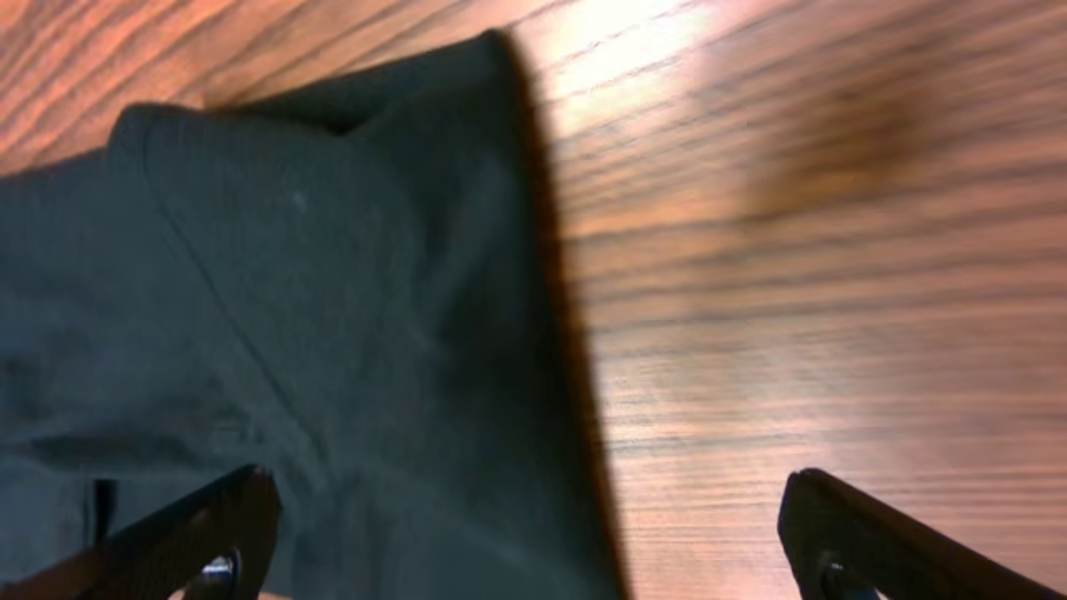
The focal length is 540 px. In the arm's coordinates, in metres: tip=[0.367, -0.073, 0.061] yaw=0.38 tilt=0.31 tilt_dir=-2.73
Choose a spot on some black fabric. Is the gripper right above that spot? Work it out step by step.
Black fabric: pixel (275, 310)
Where the gripper would land: (604, 321)
Error right in the image ≈ -0.108 m
Error up in the image ≈ -0.008 m (measured in the arm's xy plane; from this camera angle, the point appears above the landing spot)
Image right, in the arm's axes = (cos(yaw), sin(yaw)) = (cos(0.38), sin(0.38)) = (0.929, 0.371)
Image up, in the arm's axes = (-sin(yaw), cos(yaw)) = (-0.371, 0.929)
Move = error right × image right + error up × image up = -0.108 × (0.929, 0.371) + (-0.008) × (-0.371, 0.929) = (-0.097, -0.048) m
New position = tip + move = (0.367, -0.073) + (-0.097, -0.048) = (0.270, -0.121) m
Distance to move = √((-0.097)² + (-0.048)²) = 0.108 m
Lined up (within 0.02 m)? 0.108 ≥ 0.02, so no
